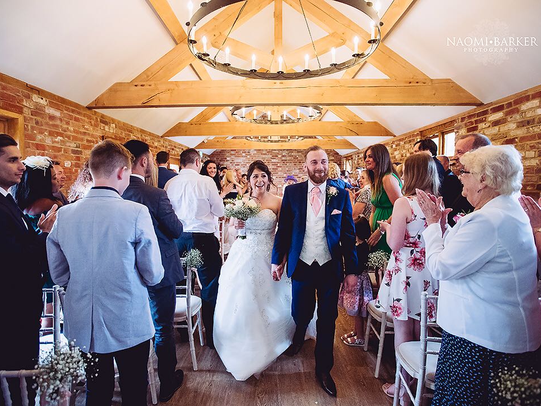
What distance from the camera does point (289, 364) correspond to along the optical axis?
8.82 ft

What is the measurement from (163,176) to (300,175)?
9.84m

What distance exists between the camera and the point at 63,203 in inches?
111

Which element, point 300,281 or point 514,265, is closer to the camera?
point 514,265

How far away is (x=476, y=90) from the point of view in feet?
14.3

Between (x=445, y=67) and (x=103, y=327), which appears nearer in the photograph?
(x=103, y=327)

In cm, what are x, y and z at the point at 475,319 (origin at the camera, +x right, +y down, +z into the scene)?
(84, 48, 126)

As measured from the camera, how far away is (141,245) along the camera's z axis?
150cm

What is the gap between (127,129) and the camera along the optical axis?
6249 millimetres

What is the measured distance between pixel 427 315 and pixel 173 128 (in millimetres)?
7953

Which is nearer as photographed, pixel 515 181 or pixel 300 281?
pixel 515 181

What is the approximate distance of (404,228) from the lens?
2.06 m

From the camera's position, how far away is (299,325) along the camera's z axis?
2526mm

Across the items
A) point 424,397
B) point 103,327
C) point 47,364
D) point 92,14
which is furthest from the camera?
point 92,14

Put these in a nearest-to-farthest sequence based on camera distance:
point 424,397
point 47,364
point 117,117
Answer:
point 47,364 → point 424,397 → point 117,117

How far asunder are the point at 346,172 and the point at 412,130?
1716 mm

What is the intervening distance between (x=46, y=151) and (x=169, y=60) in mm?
2311

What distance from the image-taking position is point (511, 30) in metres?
3.16

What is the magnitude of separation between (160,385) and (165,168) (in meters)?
3.28

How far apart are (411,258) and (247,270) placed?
1.30 m

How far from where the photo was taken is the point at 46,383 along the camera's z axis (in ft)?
3.14

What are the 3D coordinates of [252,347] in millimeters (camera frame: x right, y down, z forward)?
(-138, 1133, 2437)

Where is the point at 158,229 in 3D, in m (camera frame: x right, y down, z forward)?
(-0.77, 0.18, 2.13)
